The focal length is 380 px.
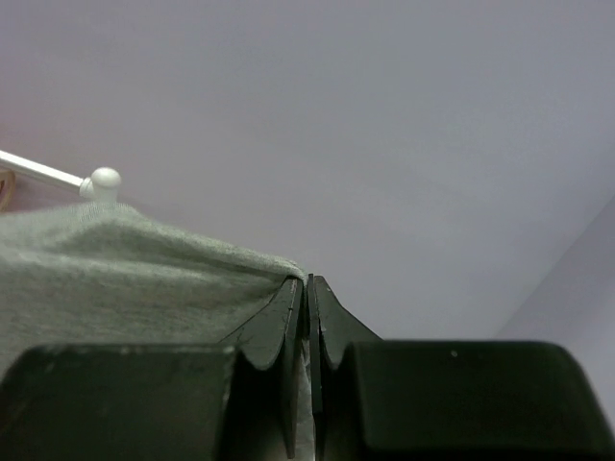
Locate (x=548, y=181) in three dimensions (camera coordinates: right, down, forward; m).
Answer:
(0.373, -0.073, 0.572)

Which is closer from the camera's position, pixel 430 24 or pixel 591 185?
pixel 430 24

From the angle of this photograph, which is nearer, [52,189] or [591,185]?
[591,185]

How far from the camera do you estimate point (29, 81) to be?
58.6cm

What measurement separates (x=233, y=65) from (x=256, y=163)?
0.148m

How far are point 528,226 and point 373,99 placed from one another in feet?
1.063

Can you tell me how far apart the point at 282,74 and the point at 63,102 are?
1.165 ft

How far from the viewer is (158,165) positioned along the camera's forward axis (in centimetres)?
62.6

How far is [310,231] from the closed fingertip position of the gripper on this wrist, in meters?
0.500

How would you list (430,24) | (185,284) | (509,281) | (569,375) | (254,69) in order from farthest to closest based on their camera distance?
(509,281)
(254,69)
(430,24)
(185,284)
(569,375)

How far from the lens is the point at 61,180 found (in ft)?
1.356

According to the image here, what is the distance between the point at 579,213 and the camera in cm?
58.7

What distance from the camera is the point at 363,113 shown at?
0.559 m

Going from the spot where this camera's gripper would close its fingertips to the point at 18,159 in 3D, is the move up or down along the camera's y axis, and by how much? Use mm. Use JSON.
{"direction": "up", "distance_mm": 97}

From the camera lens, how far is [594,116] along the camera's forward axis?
20.85 inches

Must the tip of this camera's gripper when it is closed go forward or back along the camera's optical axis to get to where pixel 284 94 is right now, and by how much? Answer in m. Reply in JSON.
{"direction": "forward", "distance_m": 0.410}

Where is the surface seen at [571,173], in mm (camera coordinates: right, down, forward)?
(402, -84, 564)

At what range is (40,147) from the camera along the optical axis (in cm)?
63.2

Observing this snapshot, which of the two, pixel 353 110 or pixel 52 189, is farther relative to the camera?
pixel 52 189

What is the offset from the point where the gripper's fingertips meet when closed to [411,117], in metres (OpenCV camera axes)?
(0.158, -0.184, 0.406)

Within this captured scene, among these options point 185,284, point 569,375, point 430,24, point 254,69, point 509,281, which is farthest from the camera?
point 509,281

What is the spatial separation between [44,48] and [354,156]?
49.5cm

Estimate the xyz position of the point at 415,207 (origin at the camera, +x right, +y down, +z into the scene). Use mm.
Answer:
(180, -34, 612)

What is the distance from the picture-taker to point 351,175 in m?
0.601

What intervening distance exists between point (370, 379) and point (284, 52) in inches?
22.20

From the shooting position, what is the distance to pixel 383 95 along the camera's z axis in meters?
0.546

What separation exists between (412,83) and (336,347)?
53.6 cm
